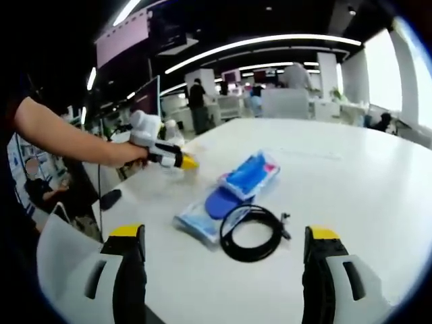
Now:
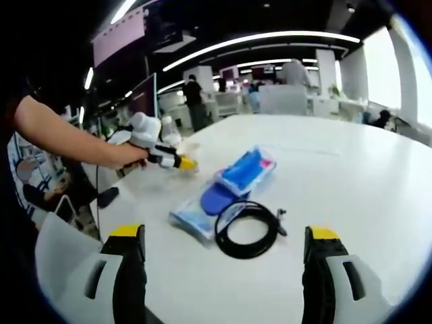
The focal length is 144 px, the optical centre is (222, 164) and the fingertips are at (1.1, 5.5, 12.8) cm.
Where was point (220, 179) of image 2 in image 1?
[224, 184]
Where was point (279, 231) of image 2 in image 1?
[283, 234]
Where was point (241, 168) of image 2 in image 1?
[246, 172]
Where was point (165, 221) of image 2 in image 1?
[169, 225]
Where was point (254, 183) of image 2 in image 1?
[258, 188]
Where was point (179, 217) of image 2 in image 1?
[184, 221]
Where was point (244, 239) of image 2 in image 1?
[249, 242]
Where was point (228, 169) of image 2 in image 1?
[232, 173]
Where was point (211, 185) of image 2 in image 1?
[216, 189]
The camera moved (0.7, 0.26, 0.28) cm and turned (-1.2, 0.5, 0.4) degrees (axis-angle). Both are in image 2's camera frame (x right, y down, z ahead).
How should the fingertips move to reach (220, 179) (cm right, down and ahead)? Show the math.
Same point in image 1: (224, 184)
Lens distortion: small
Corrected for the turn = (224, 184) rotated by (1.2, -0.5, -0.4) degrees = (223, 181)
Disparity in x = 223 - 220 = 3 px, too small to triangulate
Estimated depth: about 31.1 cm
Right of the camera: about -0.4 cm
Down from the camera: about 3.4 cm
Offset = (right, down, depth) - fingertips = (-0.4, 3.4, 31.1) - (1.1, 5.5, 12.8) = (-1.5, -2.1, 18.3) cm
Between the fingers? no
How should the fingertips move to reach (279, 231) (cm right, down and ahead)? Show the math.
Same point in image 1: (283, 234)
Lens distortion: too large to triangulate
Estimated depth: about 19.6 cm
Right of the camera: about 9.0 cm
Down from the camera: about 10.6 cm
Offset = (right, down, depth) - fingertips = (9.0, 10.6, 19.6) - (1.1, 5.5, 12.8) = (7.9, 5.1, 6.8) cm
Between the fingers? no
